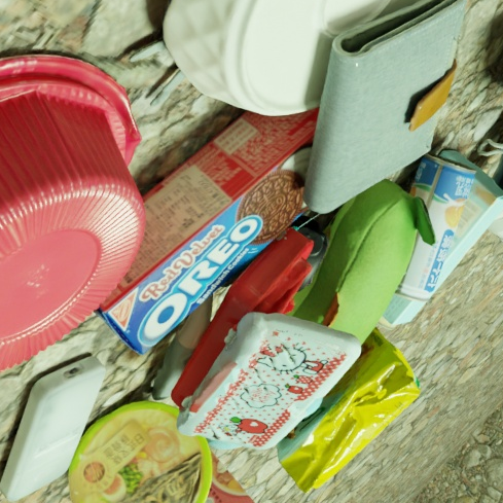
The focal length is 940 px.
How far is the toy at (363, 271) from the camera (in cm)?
83.7
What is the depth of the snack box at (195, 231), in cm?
59.8
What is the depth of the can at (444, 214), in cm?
89.5
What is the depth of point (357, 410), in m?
0.962
